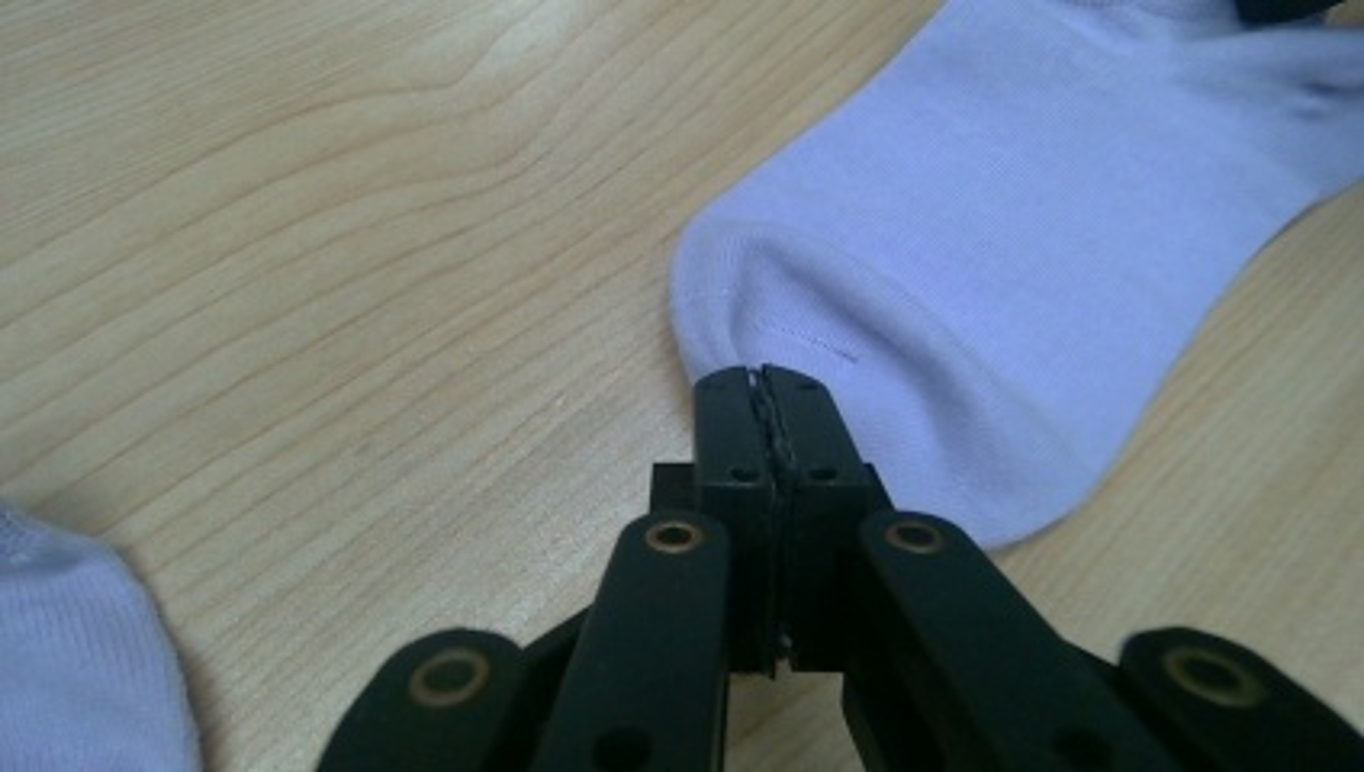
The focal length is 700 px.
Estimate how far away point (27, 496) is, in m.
0.108
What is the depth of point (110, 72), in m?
0.144
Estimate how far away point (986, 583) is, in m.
0.062
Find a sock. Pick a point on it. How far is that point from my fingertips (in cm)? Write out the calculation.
Where the fingertips would meet: pixel (741, 432), depth ~ 11.4 cm
Sock: pixel (979, 255), depth ~ 13.4 cm
Forward = object depth - fingertip depth = 13.4 - 11.4 = 2.0 cm
Right of the fingertips ~ 4.7 cm
Down from the fingertips ~ -3.3 cm
Total distance = sqrt(forward**2 + right**2 + down**2) = sqrt(2.0**2 + 4.7**2 + (-3.3)**2) = 6.1 cm
